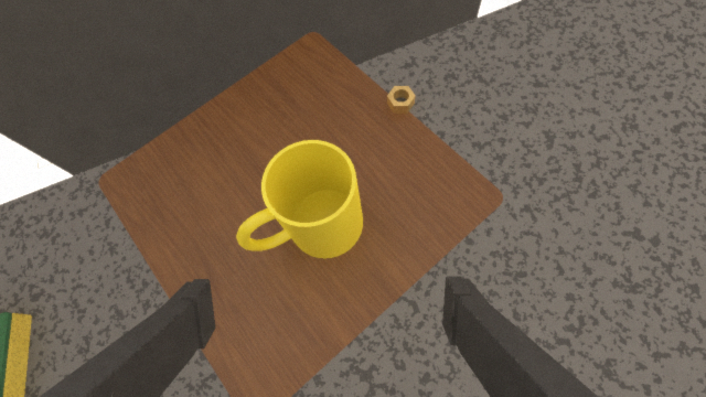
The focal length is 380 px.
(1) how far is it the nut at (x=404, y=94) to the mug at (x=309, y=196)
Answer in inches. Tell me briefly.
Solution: About 6 in, straight-line.
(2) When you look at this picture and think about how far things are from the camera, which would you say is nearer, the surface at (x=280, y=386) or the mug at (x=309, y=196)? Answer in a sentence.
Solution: That would be the surface at (x=280, y=386).
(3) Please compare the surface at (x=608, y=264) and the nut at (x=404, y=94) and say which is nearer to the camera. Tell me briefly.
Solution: Going with the surface at (x=608, y=264).
